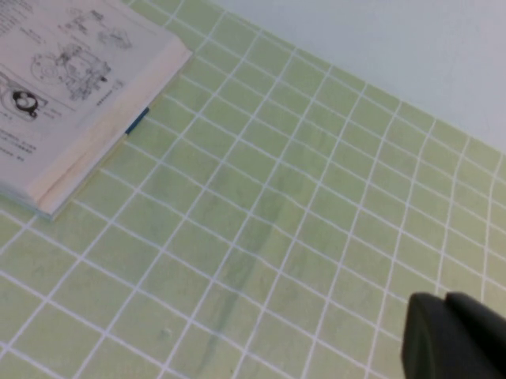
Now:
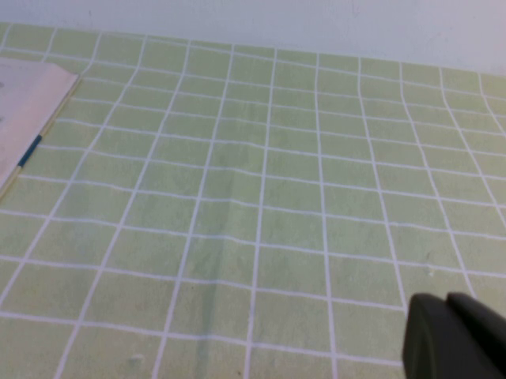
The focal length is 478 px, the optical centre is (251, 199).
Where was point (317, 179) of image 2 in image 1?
[348, 229]
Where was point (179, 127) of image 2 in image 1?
[257, 137]
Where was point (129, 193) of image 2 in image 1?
[199, 189]
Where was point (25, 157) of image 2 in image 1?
[132, 126]
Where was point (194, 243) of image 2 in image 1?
[234, 253]
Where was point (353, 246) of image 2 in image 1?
[350, 301]
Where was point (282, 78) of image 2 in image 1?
[360, 115]
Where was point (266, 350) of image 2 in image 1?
[255, 360]
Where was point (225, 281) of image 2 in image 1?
[246, 294]
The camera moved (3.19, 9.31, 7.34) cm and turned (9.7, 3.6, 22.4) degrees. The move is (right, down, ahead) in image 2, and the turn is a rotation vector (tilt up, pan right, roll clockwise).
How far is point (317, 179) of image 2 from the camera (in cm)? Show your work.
Match in image 1: (348, 229)
Lens distortion: small
With the camera's turn undone = (348, 229) rotated by (-9.7, -3.6, -22.4) degrees = (339, 275)
Parallax in y = 275 - 179 = 96 px
Pixels from centre = 275 - 199 = 76 px
Depth = (focal length * move down - pixels from centre * move ahead) / parallax = (478 * 9.31 - 76 * 7.34) / 96 = (4450.18 - 557.84) / 96 = 3892.34 / 96 = 40.5 cm
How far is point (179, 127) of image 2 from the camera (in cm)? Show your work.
Match in image 1: (257, 137)
Lens distortion: small
With the camera's turn undone = (257, 137) rotated by (-9.7, -3.6, -22.4) degrees = (219, 224)
Parallax in y = 224 - 127 = 97 px
Pixels from centre = 224 - 199 = 25 px
Depth = (focal length * move down - pixels from centre * move ahead) / parallax = (478 * 9.31 - 25 * 7.34) / 97 = (4450.18 - 183.5) / 97 = 4266.68 / 97 = 44.0 cm
